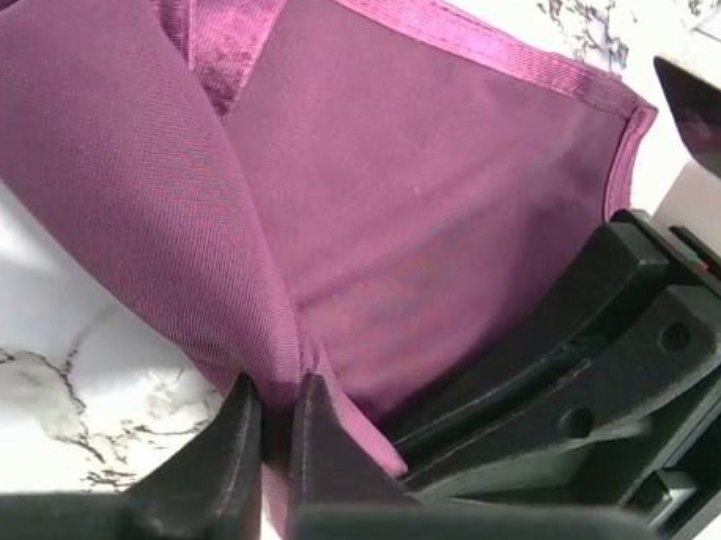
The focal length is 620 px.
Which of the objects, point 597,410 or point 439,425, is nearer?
point 597,410

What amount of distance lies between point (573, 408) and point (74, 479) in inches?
5.13

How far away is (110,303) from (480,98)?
0.110m

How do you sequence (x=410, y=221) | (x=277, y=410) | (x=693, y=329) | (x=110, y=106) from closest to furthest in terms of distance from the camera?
(x=110, y=106) → (x=277, y=410) → (x=693, y=329) → (x=410, y=221)

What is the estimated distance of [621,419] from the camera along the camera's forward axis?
159mm

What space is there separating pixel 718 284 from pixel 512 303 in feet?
0.205

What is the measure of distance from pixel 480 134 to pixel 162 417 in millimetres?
116

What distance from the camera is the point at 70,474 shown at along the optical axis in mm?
140

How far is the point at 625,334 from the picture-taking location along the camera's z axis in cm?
16.5

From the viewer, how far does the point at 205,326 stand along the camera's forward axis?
0.403ft

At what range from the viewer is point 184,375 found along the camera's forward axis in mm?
150

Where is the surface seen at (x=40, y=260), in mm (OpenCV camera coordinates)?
(-63, -2, 117)

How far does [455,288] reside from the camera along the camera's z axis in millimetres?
197

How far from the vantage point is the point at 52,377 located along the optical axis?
128 mm

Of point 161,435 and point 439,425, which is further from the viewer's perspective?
point 439,425

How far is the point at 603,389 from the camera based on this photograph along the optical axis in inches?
6.47

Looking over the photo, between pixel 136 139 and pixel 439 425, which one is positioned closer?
pixel 136 139

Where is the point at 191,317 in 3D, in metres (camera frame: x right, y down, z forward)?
(-0.034, 0.010, 0.122)

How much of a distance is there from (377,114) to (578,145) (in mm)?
84

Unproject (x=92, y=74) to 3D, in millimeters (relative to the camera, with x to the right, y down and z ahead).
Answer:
(-44, -32, 100)

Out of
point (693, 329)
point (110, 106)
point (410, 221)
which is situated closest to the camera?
point (110, 106)

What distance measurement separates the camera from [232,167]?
12.2 centimetres
